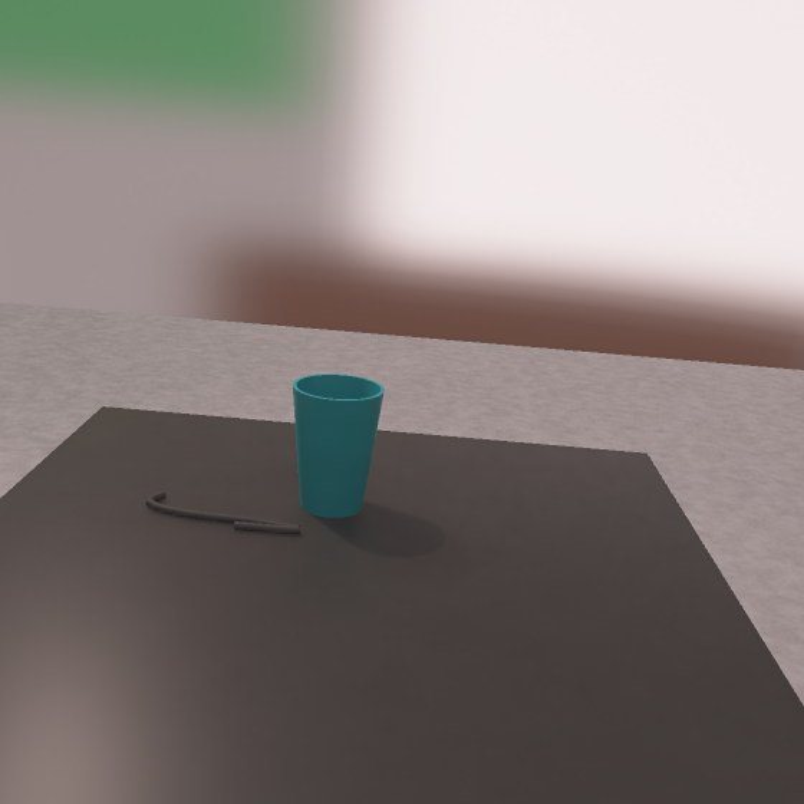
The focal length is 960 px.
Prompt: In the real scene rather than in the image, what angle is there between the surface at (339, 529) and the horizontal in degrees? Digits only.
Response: 0

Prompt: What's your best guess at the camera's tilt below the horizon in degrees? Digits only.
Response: 17

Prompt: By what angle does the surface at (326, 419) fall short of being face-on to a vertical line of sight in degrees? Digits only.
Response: 84

